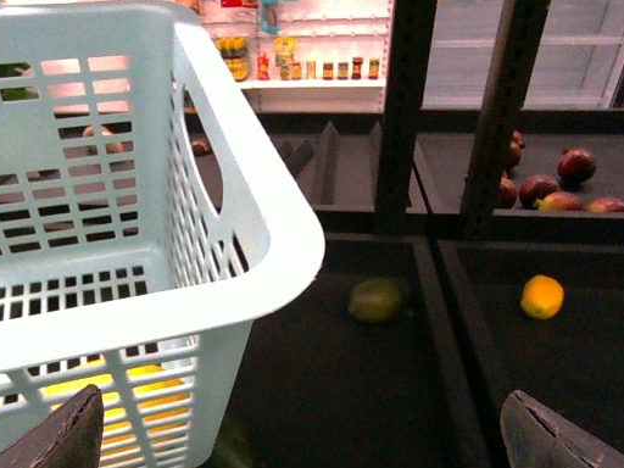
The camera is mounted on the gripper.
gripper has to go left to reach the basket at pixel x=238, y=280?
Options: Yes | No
Yes
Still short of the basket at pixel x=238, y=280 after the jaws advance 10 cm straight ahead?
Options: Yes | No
No
